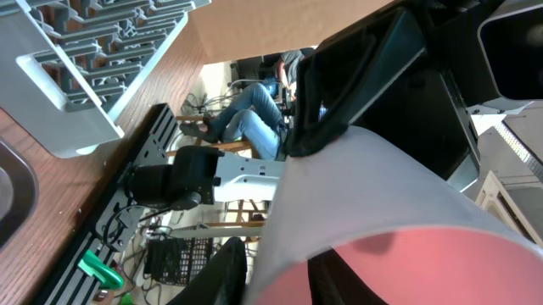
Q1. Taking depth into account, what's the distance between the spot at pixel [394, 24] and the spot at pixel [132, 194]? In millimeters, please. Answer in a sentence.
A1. My estimate is 420 millimetres.

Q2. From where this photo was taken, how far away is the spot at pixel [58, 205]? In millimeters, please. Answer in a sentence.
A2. It's 336 millimetres away.

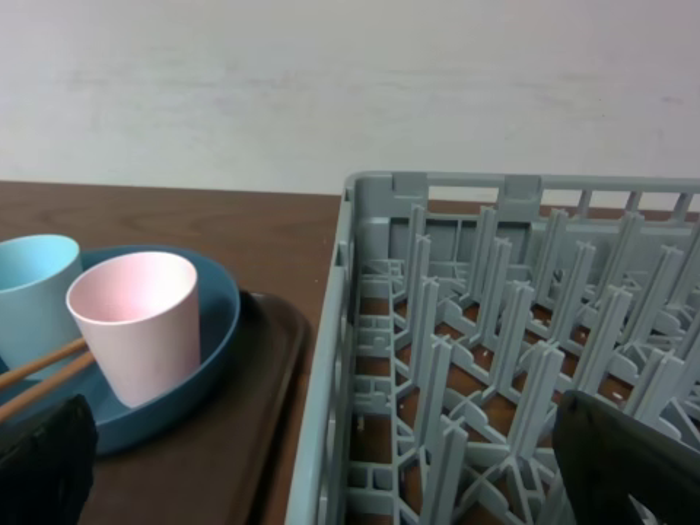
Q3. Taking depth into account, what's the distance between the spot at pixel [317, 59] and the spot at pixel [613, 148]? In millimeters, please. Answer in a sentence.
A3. My estimate is 346 millimetres.

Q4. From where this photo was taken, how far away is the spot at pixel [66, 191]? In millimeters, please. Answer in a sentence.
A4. It's 611 millimetres away.

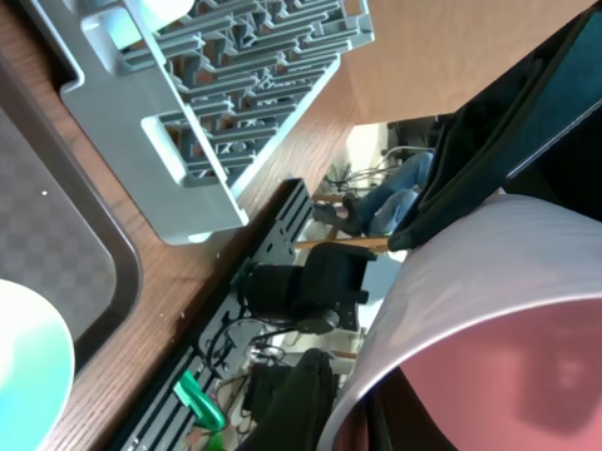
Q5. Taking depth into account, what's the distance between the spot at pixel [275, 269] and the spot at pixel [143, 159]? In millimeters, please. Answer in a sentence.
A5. My estimate is 182 millimetres.

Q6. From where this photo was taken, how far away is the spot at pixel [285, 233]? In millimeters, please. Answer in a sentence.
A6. It's 557 millimetres away.

